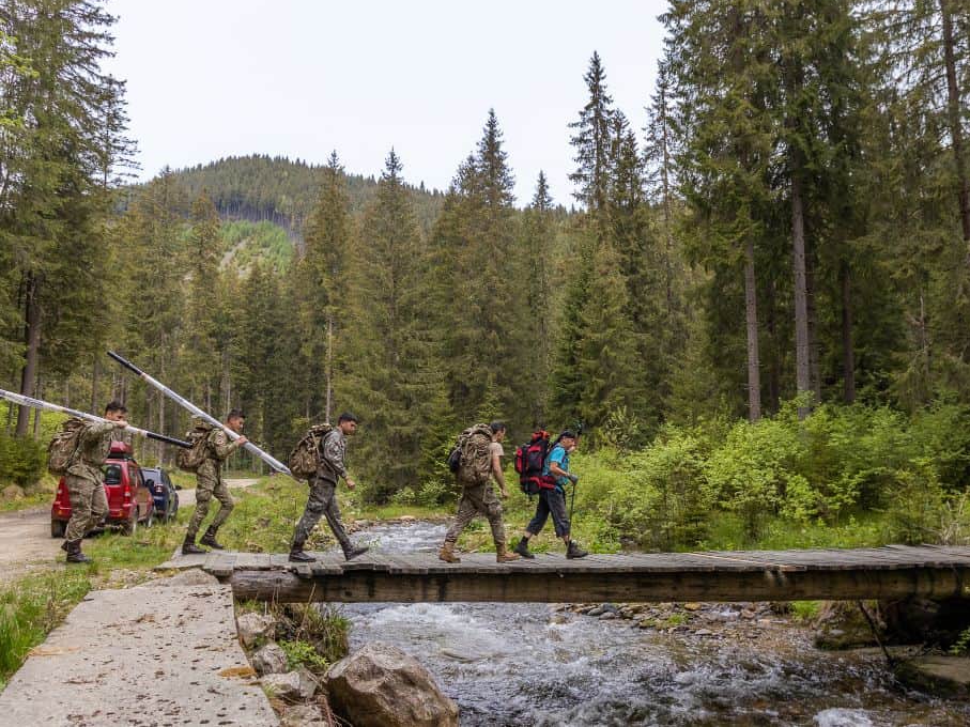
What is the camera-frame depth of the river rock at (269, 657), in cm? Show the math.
Edges: (253, 667), (285, 653)
Physical span across the view ≈ 34.3 cm
Apparent span = √((285 − 253)² + (667 − 653)²) = 35 px
Focal length ≈ 680 px
Depth = focal length × physical span / apparent span = 680 × 34.3 / 35 = 666.4 cm
